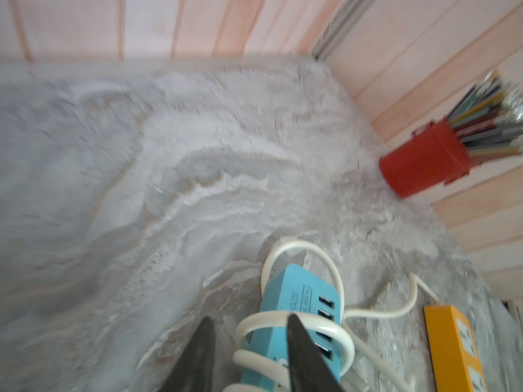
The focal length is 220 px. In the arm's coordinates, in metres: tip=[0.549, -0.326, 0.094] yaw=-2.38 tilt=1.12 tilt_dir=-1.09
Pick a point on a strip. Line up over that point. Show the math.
Strip: pixel (296, 292)
Going straight down, the gripper lands at: (198, 334)
Error right in the picture ≈ 0.048 m
Error up in the picture ≈ 0.022 m
Picture right, in the arm's axes = (cos(yaw), sin(yaw)) = (cos(-2.38), sin(-2.38)) = (-0.724, -0.690)
Picture up, in the arm's axes = (-sin(yaw), cos(yaw)) = (0.690, -0.724)
Move = error right · picture right + error up · picture up = 0.048 · (-0.724, -0.690) + 0.022 · (0.690, -0.724) = (-0.020, -0.049) m
Target = tip + move = (0.549, -0.326) + (-0.020, -0.049) = (0.529, -0.375) m
Length of the move = √((-0.020)² + (-0.049)²) = 0.053 m
Lined up before the move (within 0.02 m)? 0.053 ≥ 0.02, so no
